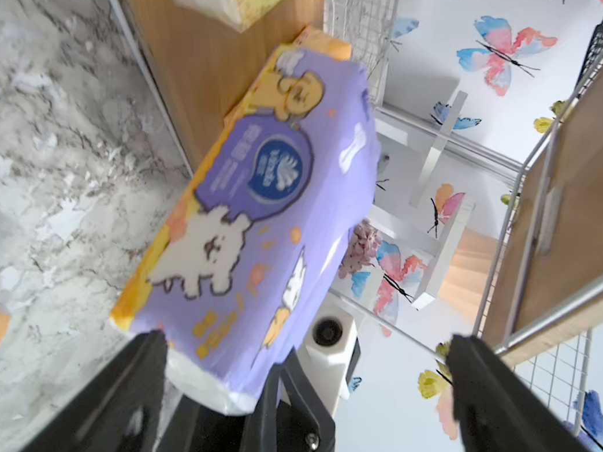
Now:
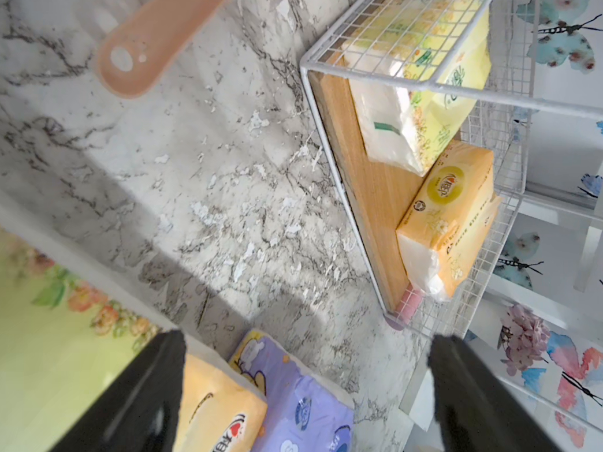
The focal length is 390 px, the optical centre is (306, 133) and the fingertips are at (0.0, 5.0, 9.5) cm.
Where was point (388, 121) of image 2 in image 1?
out of view
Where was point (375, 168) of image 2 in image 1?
[189, 23]
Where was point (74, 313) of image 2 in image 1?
out of view
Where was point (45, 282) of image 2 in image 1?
out of view
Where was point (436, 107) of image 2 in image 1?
out of view
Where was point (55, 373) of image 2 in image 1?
out of view
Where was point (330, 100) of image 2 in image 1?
out of view
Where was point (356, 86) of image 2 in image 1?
out of view
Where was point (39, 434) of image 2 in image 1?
out of view
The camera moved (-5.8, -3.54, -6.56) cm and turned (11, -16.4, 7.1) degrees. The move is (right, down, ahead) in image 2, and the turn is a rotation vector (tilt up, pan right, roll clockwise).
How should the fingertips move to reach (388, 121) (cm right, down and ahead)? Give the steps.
In image 1: out of view, so can't triangulate
Depth by eye ≈ 24.7 cm
Right of the camera = (x - centre x) · depth / focal length = (388 - 306) · 24.7 / 390 = 5.2 cm
Down from the camera = (y - centre y) · depth / focal length = (121 - 133) · 24.7 / 390 = -0.8 cm
From the fingertips = (right, down, depth) - fingertips = (5.2, -0.8, 24.7) - (0.0, 5.0, 9.5) = (5.2, -5.8, 15.2) cm
Between the fingers? no
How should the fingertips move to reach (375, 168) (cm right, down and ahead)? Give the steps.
In image 1: (189, 23)
Lens distortion: small
Without the rotation = (189, 23) rotated by (-11, 16.4, -7.1) degrees = (299, 111)
Disparity in x = 299 - 375 = -76 px
Pixels from centre = 299 - 306 = -7 px
Depth = (focal length · move right - pixels from centre · move ahead) / disparity = (390 · (-5.8) - (-7) · (-6.56)) / (-76) = (-2262 - 45.92) / (-76) = -2307.92 / (-76) = 30.4 cm
Right of the camera = (x - centre x) · depth / focal length = (375 - 306) · 30.4 / 390 = 5.4 cm
Down from the camera = (y - centre y) · depth / focal length = (168 - 133) · 30.4 / 390 = 2.7 cm
From the fingertips = (right, down, depth) - fingertips = (5.4, 2.7, 30.4) - (0.0, 5.0, 9.5) = (5.4, -2.3, 20.9) cm
Between the fingers? no
